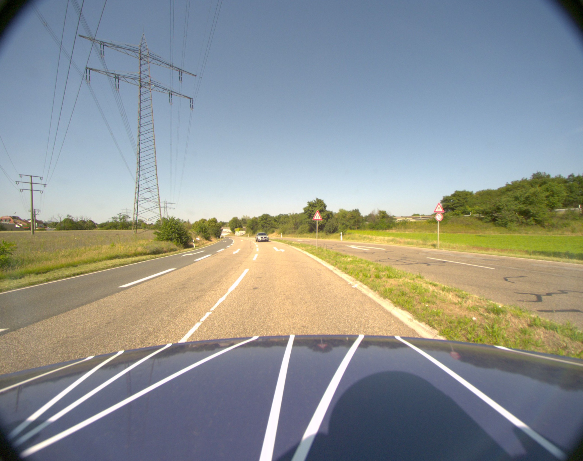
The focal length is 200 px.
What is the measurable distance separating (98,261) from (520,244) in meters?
34.0

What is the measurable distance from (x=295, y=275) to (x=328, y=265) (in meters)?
1.82

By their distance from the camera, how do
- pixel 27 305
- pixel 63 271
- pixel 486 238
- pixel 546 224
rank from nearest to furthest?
pixel 27 305 → pixel 63 271 → pixel 486 238 → pixel 546 224

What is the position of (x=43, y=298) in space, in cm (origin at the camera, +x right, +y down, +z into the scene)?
(-715, 189, 589)

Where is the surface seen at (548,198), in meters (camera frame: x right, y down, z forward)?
(48.22, -6.42, 38.56)

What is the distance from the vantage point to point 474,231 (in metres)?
40.7

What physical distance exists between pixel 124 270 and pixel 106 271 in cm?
68

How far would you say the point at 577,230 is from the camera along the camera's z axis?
32.4m

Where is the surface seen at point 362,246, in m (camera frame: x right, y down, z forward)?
(6.37, 1.28, 18.63)

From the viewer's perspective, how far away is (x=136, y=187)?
170ft

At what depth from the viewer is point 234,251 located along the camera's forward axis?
18.8 meters

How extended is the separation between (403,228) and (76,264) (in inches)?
2466

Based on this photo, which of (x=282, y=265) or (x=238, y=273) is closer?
(x=238, y=273)

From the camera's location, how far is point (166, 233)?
25486 mm

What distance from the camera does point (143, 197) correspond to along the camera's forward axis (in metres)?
56.4

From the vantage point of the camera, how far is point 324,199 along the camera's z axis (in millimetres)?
47965

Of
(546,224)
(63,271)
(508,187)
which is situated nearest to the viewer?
(63,271)

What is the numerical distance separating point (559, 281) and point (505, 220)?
4802 centimetres

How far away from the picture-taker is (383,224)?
2519 inches

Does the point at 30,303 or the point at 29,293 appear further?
the point at 29,293

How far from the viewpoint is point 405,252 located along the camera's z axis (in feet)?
44.3

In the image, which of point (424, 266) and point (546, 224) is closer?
point (424, 266)

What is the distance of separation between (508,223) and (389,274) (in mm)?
48240
